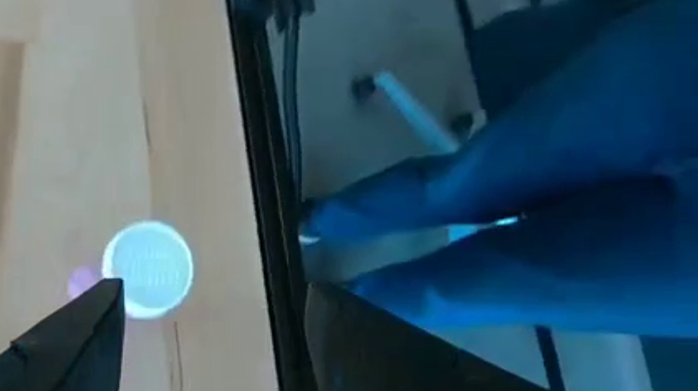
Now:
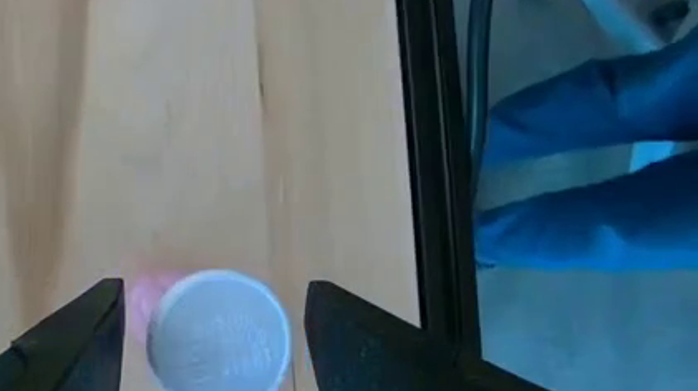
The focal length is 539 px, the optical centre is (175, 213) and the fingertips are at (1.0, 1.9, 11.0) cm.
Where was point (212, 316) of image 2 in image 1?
[140, 251]
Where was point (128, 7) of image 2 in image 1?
[52, 70]
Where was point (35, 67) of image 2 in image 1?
out of view
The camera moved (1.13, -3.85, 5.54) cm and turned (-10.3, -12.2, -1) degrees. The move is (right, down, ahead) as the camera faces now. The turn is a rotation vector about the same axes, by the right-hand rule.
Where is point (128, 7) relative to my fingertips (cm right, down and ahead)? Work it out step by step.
Match in image 1: (52, 70)
Lens distortion: small
With the camera's turn undone = (52, 70) rotated by (10.3, 12.2, 1) degrees = (168, -36)
Parallax in y = -36 - 7 = -43 px
Pixels from centre = -36 - 213 = -249 px
Depth = (focal length * move down - pixels from centre * move ahead) / parallax = (539 * (-3.85) - (-249) * 5.54) / (-43) = (-2075.15 - (-1379.46)) / (-43) = -695.69 / (-43) = 16.2 cm
Right of the camera = (x - centre x) * depth / focal length = (128 - 175) * 16.2 / 539 = -1.4 cm
Down from the camera = (y - centre y) * depth / focal length = (7 - 213) * 16.2 / 539 = -6.2 cm
From the fingertips = (right, down, depth) - fingertips = (-1.4, -6.2, 16.2) - (1.0, 1.9, 11.0) = (-2.4, -8.1, 5.2) cm
If I closed now, would that point be between the fingertips? no
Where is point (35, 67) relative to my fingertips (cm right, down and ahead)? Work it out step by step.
Match in image 1: out of view, so can't triangulate
Depth by eye ~ 15.6 cm
Right of the camera = (x - centre x) * depth / focal length = (35 - 175) * 15.6 / 539 = -4.1 cm
Down from the camera = (y - centre y) * depth / focal length = (67 - 213) * 15.6 / 539 = -4.2 cm
From the fingertips = (right, down, depth) - fingertips = (-4.1, -4.2, 15.6) - (1.0, 1.9, 11.0) = (-5.1, -6.1, 4.6) cm
If I closed now, would that point be between the fingertips? no
